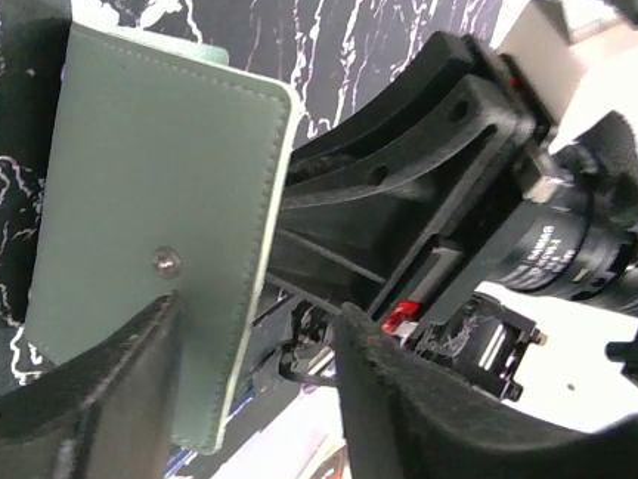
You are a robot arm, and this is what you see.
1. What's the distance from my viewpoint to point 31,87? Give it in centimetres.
Depth: 15.5 cm.
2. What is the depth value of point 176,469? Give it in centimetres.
Around 34.3 cm.
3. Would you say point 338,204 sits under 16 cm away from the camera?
No
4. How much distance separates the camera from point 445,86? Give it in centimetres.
20.0 cm.
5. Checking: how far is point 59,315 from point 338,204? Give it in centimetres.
Close to 10.0 cm.
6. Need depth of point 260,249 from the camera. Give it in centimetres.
Maybe 13.7 cm.
